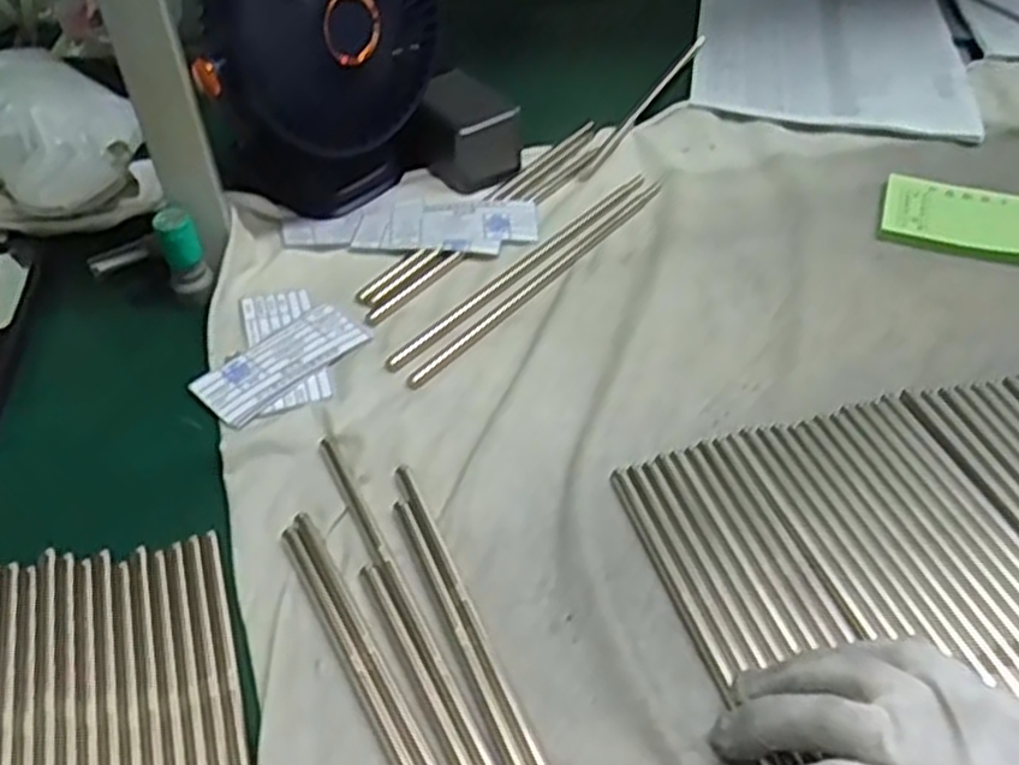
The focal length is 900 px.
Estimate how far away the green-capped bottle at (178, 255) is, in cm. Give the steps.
Endpoints: (167, 206), (197, 294)
Physical size ≈ 5.4 cm
Size in pixels = sqrt((197 - 167)^2 + (294 - 206)^2) = 93 px
Distance from the camera = focal length * physical size / size in pixels = 900 * 5.4 / 93 = 52.3 cm
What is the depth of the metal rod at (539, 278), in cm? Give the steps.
Endpoints: (409, 387), (659, 184)
Physical size ≈ 19.4 cm
Size in pixels = sqrt((659 - 409)^2 + (387 - 184)^2) = 322 px
Distance from the camera = focal length * physical size / size in pixels = 900 * 19.4 / 322 = 54.2 cm
